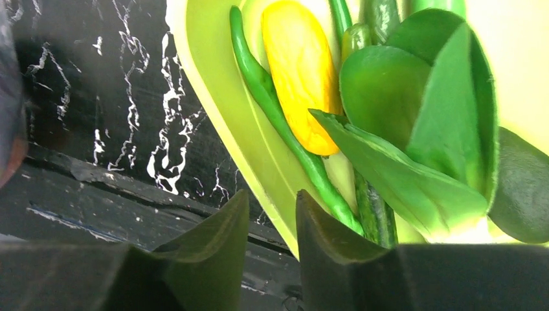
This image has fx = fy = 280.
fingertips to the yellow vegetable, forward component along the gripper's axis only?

4 inches.

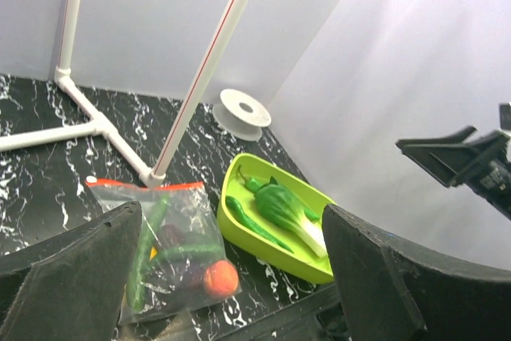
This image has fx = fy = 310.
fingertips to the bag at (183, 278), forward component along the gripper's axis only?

4 inches.

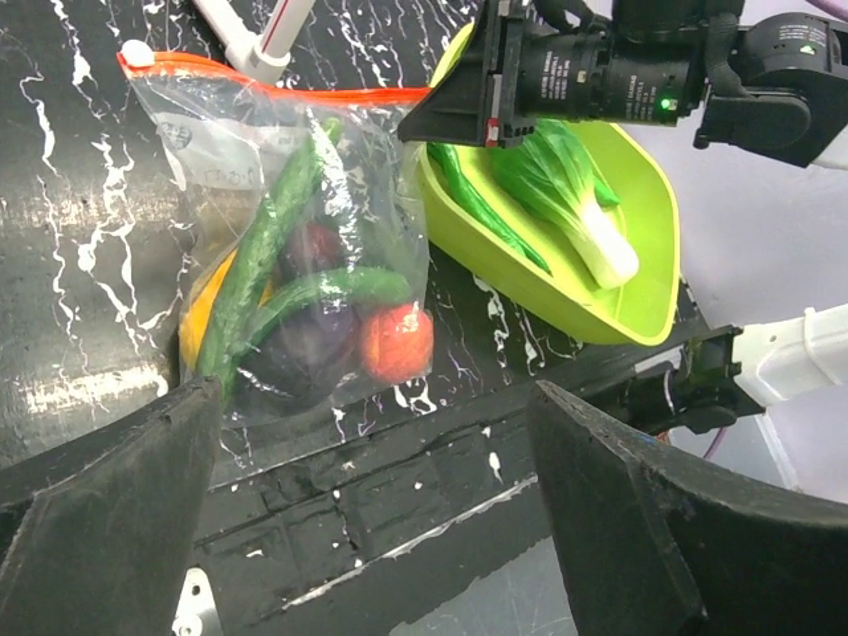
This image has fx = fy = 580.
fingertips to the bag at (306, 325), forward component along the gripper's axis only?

6 inches.

